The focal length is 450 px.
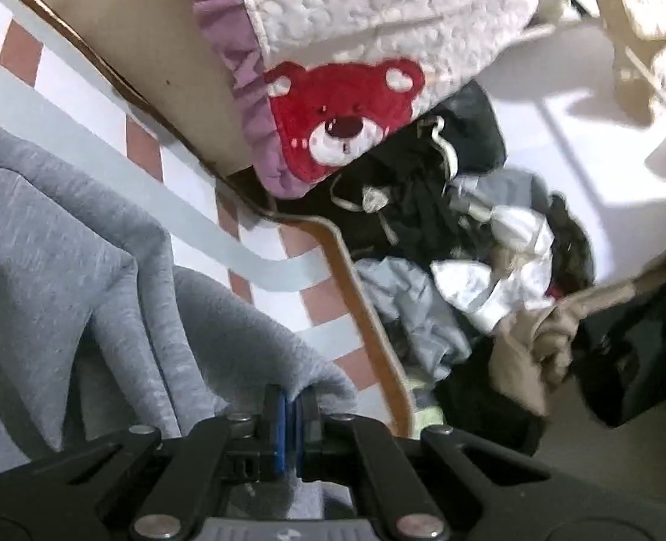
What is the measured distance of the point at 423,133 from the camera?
29.12 inches

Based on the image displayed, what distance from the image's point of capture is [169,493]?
0.214 ft

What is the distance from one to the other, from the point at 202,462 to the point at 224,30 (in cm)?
40.4

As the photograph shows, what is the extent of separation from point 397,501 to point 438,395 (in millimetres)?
652

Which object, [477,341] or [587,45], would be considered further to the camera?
[587,45]

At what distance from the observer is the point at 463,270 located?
0.695 meters

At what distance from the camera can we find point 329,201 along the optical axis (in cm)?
75.1

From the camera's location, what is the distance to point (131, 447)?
79 mm

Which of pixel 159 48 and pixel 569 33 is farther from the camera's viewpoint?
pixel 569 33

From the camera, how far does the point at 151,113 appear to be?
1.601ft

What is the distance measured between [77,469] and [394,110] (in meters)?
0.583

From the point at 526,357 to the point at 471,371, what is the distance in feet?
0.305

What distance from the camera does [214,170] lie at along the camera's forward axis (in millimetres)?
629

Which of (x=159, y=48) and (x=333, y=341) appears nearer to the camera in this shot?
(x=159, y=48)

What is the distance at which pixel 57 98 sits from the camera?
0.329 meters

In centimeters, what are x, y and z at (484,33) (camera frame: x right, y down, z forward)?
(21.7, -32.9, 53.3)

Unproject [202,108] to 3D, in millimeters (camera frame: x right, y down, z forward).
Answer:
(-154, -199, 497)

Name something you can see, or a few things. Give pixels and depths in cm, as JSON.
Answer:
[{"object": "white quilt", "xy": [369, 0], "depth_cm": 41.4}, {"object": "striped mat", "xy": [196, 203], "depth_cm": 57.7}]
